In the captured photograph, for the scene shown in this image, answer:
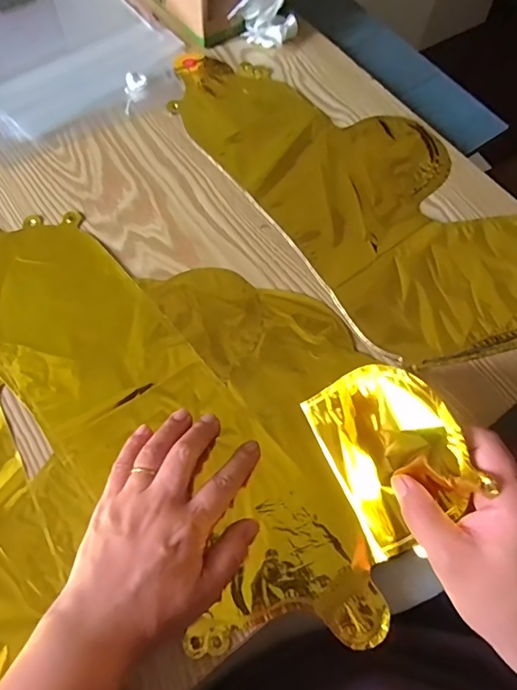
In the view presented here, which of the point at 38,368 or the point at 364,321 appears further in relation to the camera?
the point at 364,321

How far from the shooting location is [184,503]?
302 mm

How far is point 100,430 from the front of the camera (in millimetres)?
354

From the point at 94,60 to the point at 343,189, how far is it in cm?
30.7

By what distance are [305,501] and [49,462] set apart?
184mm

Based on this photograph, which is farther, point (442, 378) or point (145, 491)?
point (442, 378)

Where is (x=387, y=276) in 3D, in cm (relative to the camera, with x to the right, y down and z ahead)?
(11.2, -5.9, 42.4)

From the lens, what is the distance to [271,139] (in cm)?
48.3

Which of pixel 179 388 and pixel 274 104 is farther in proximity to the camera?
pixel 274 104

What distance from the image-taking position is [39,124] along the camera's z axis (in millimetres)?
477

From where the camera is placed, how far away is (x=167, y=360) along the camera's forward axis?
0.38 m

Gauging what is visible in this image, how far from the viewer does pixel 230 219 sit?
0.44m

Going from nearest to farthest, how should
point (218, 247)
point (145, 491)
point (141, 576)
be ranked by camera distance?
point (141, 576) → point (145, 491) → point (218, 247)

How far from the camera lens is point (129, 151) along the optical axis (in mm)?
471

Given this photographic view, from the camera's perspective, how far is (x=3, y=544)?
0.32 meters

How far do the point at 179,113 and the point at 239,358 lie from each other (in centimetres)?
27.3

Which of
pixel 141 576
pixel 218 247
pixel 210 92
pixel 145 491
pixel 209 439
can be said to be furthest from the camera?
pixel 210 92

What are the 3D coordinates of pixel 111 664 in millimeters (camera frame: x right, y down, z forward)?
(-79, 171, 255)

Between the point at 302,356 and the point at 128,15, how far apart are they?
44.6cm

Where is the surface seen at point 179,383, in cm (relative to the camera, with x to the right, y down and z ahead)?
(-6.1, 3.0, 37.2)

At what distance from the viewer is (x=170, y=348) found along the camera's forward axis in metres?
0.38

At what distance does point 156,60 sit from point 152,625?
0.53m

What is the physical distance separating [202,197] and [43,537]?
0.31m
